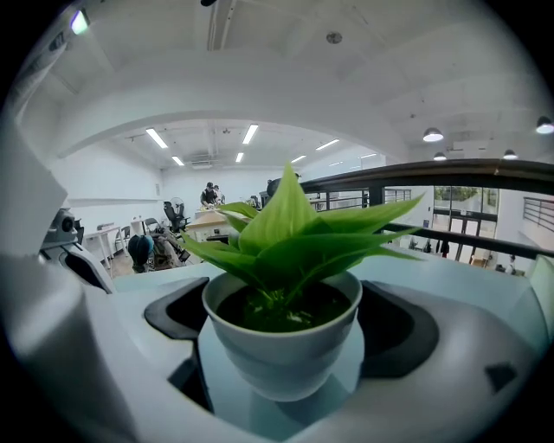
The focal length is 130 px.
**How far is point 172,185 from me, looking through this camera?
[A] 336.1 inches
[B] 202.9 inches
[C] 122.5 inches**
[B] 202.9 inches

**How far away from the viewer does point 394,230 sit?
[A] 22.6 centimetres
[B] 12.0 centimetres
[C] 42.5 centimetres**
[C] 42.5 centimetres

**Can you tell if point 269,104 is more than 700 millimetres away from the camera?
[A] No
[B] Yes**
[B] Yes

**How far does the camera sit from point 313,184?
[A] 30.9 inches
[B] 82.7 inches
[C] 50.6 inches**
[A] 30.9 inches

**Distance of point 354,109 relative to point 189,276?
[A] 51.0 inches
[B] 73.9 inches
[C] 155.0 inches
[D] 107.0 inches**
[C] 155.0 inches

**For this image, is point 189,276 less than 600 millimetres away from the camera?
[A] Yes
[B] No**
[A] Yes

